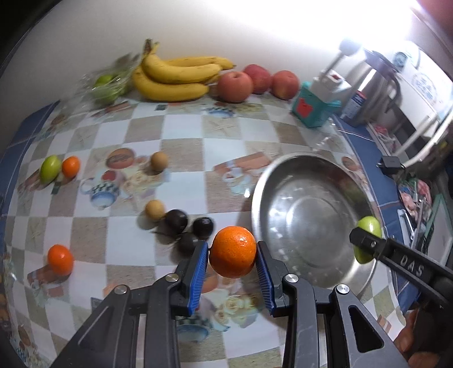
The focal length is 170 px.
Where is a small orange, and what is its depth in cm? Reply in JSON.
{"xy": [233, 249], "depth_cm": 10.7}
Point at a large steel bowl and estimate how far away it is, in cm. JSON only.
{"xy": [307, 205], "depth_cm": 24.7}
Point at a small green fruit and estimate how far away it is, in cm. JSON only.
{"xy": [370, 224], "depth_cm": 13.5}
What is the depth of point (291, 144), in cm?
29.5
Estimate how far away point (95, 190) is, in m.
0.196
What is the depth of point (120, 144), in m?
0.233
